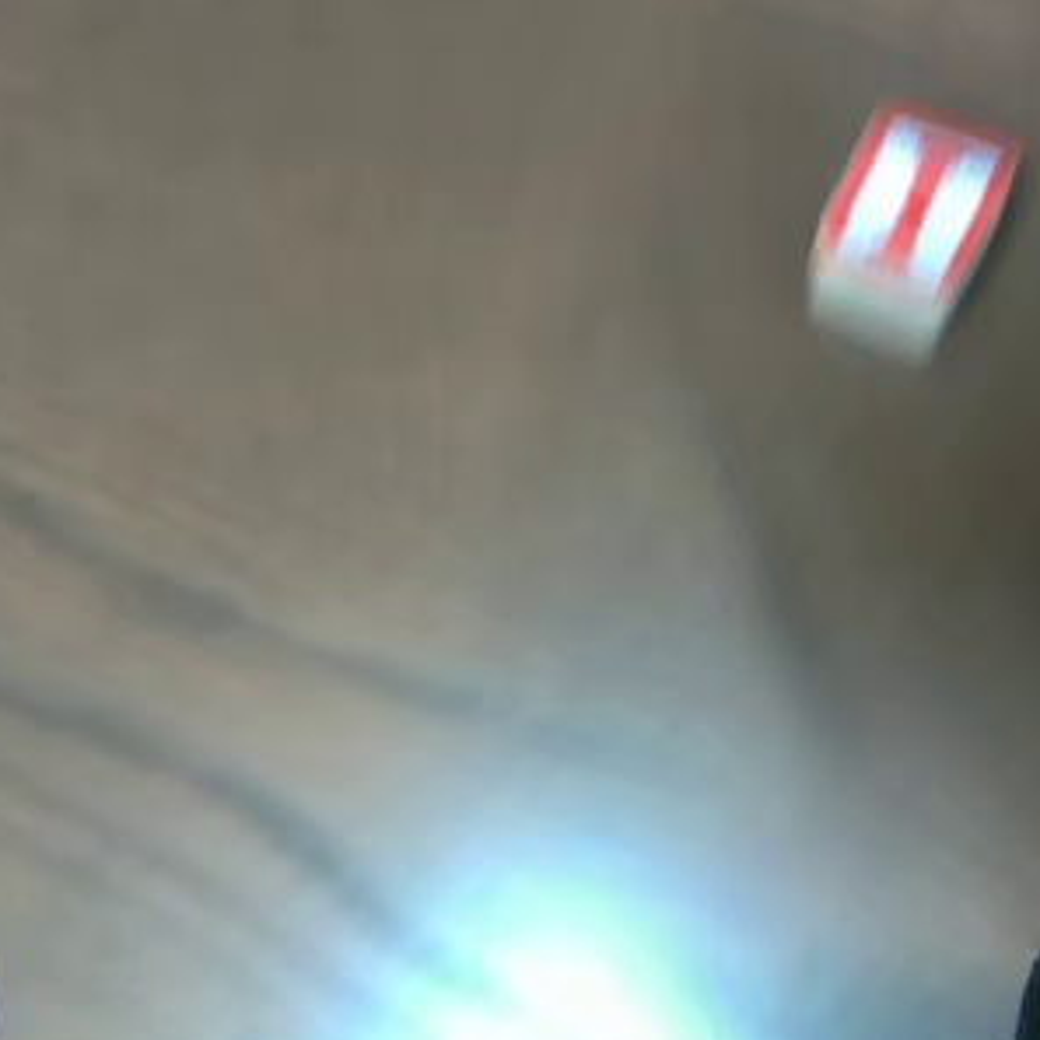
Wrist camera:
What's your best estimate of how long the red-edged block at column 915, row 208 is? No need to be exact.
49 millimetres

What depth does the camera see the red-edged block at column 915, row 208 at? No need to be exact.
226 millimetres

Do you know how wide the red-edged block at column 915, row 208 is? No need to be exact.
32 millimetres

